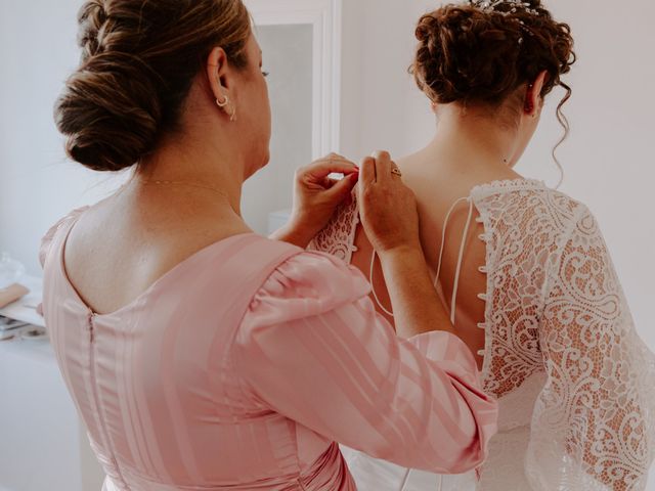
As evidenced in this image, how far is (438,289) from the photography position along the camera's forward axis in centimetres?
105

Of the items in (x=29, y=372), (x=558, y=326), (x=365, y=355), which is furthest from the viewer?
(x=29, y=372)

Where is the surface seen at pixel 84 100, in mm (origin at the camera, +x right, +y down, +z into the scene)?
(-269, -161, 735)

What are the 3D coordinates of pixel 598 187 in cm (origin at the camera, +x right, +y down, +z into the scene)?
(78, -17, 191)

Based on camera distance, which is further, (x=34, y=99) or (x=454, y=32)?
(x=34, y=99)

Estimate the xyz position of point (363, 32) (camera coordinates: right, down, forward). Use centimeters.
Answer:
(12, -71, 220)

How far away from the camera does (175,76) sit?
744mm

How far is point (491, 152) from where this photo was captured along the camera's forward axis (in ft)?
3.45

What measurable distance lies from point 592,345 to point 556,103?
124cm

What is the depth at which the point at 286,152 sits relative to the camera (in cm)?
217

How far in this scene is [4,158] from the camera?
2.85 meters

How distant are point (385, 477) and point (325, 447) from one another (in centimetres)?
43

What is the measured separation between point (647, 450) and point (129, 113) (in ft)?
2.78

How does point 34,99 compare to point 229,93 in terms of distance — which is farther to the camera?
point 34,99

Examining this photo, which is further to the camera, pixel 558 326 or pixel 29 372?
pixel 29 372

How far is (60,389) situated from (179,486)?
5.41 ft

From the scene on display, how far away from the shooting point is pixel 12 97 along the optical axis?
2.76 meters

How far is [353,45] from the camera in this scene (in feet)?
7.00

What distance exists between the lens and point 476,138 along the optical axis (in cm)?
105

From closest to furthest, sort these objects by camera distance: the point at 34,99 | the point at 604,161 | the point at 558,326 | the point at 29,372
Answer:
the point at 558,326, the point at 604,161, the point at 29,372, the point at 34,99

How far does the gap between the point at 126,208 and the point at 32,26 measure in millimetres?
2267

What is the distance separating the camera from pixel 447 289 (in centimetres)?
104

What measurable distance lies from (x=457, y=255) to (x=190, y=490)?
1.70ft
